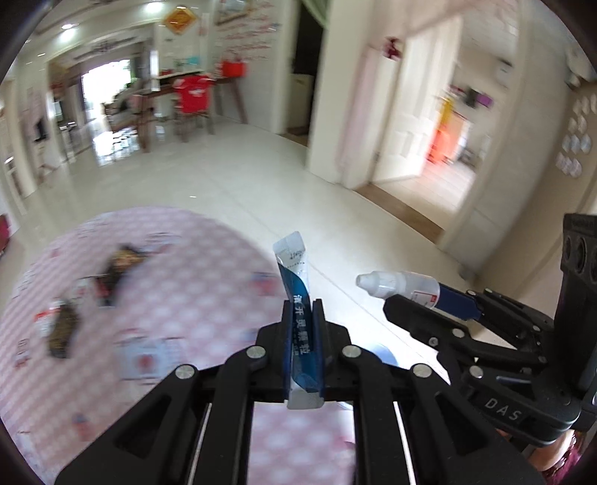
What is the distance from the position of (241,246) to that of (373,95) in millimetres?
1437

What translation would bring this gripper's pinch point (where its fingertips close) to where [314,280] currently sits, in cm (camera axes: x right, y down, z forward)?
(6.7, 11.3, 96.4)

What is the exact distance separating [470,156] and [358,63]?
3409 mm

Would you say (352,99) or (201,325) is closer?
(201,325)

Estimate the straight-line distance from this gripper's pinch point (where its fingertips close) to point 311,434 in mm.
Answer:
113

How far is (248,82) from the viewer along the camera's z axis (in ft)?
7.551

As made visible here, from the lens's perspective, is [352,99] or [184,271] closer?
[184,271]

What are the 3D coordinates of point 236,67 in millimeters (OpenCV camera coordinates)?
(-816, -2315, 2142)

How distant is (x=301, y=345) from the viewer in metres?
0.098

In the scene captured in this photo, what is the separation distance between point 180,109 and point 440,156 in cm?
334.5

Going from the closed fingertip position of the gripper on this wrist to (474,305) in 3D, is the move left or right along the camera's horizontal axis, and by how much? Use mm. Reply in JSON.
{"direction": "right", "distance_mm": 133}

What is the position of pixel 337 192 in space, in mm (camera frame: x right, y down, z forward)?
(276, -432, 1675)

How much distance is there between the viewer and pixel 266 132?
2.512 metres

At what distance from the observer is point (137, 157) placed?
1937mm

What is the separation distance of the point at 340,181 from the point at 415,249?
79.6 centimetres

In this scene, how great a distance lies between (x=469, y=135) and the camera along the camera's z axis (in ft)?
9.408

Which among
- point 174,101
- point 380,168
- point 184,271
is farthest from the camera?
point 174,101

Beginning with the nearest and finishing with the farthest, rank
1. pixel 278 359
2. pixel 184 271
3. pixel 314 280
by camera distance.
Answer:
pixel 278 359 → pixel 184 271 → pixel 314 280

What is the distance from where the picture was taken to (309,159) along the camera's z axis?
178.7cm

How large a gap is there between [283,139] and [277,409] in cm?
260.1

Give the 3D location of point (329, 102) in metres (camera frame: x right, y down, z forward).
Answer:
(0.201, -1.036, 1.371)

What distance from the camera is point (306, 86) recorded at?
2318 mm

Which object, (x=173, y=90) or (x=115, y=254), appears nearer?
(x=115, y=254)

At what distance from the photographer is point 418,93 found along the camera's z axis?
134.9 centimetres

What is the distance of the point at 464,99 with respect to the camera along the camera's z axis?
8.390ft

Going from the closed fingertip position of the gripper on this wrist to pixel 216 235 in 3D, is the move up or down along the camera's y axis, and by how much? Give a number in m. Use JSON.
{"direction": "up", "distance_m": 0.053}

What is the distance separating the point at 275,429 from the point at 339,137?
5.451ft
